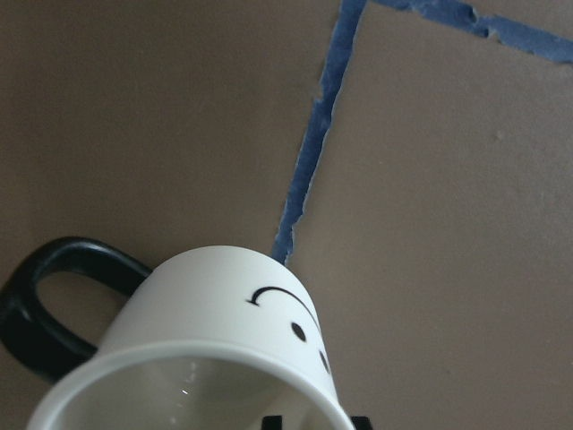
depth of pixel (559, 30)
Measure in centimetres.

It's about 16.9cm away.

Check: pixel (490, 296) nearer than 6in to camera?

No

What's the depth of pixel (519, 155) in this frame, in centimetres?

Close to 18.5cm.

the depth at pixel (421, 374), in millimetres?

218mm or so.

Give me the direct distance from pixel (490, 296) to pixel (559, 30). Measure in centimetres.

approx 12.2cm

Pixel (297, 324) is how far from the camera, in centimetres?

15.1cm from the camera.

